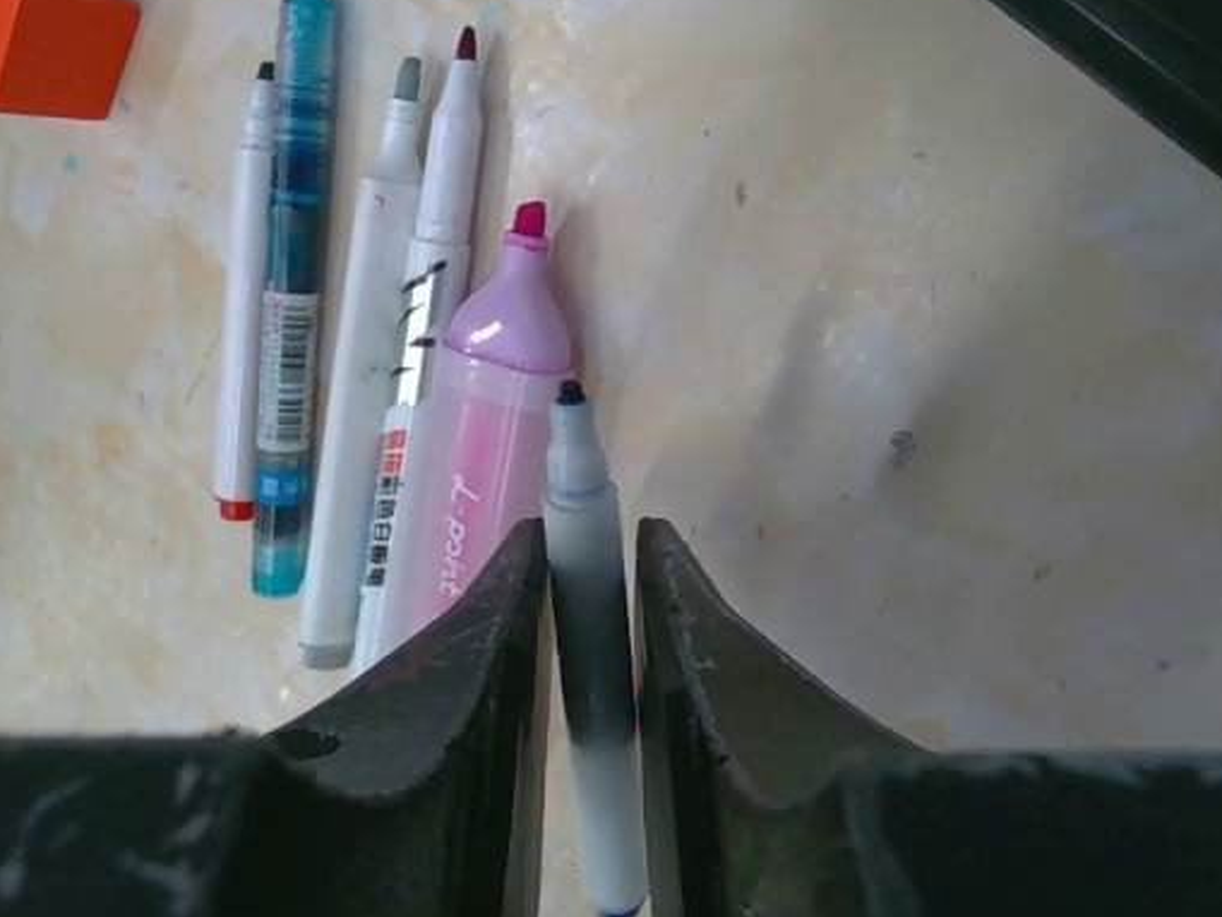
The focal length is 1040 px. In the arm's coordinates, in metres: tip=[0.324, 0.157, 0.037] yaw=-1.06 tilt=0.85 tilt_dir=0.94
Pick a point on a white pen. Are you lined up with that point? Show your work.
White pen: pixel (260, 123)
Going straight down, the gripper lands at: (659, 504)
Error right in the image ~ -0.074 m
Error up in the image ~ 0.064 m
Image right, in the arm's axes = (cos(yaw), sin(yaw)) = (cos(-1.06), sin(-1.06)) = (0.489, -0.872)
Image up, in the arm's axes = (-sin(yaw), cos(yaw)) = (0.872, 0.489)
Move = error right * image right + error up * image up = -0.074 * (0.489, -0.872) + 0.064 * (0.872, 0.489) = (0.020, 0.096) m
Goal = tip + move = (0.324, 0.157) + (0.020, 0.096) = (0.344, 0.253) m
Length of the move = sqrt(0.020**2 + 0.096**2) = 0.098 m
Lined up (within 0.02 m)? 0.098 >= 0.02, so no
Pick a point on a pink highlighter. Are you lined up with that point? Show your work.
Pink highlighter: pixel (507, 351)
Going straight down, the gripper lands at: (659, 504)
Error right in the image ~ -0.020 m
Error up in the image ~ 0.025 m
Image right, in the arm's axes = (cos(yaw), sin(yaw)) = (cos(-1.06), sin(-1.06)) = (0.489, -0.872)
Image up, in the arm's axes = (-sin(yaw), cos(yaw)) = (0.872, 0.489)
Move = error right * image right + error up * image up = -0.020 * (0.489, -0.872) + 0.025 * (0.872, 0.489) = (0.012, 0.030) m
Goal = tip + move = (0.324, 0.157) + (0.012, 0.030) = (0.336, 0.187) m
Length of the move = sqrt(0.012**2 + 0.030**2) = 0.032 m
Lined up (within 0.02 m)? 0.032 >= 0.02, so no
